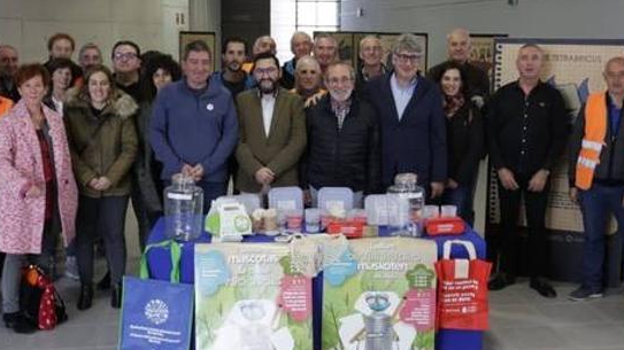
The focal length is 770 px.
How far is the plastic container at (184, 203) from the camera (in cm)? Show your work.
Endpoints: (182, 173), (182, 242)
True span ≈ 32.4 cm
Apparent span = 242 − 173 = 69 px
Distance from the camera = focal length × true span / apparent span = 770 × 32.4 / 69 = 361.6 cm
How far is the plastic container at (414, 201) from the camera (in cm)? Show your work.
Endpoints: (400, 173), (419, 236)
True span ≈ 30.5 cm
Apparent span = √((419 − 400)² + (236 − 173)²) = 66 px
Distance from the camera = focal length × true span / apparent span = 770 × 30.5 / 66 = 355.8 cm
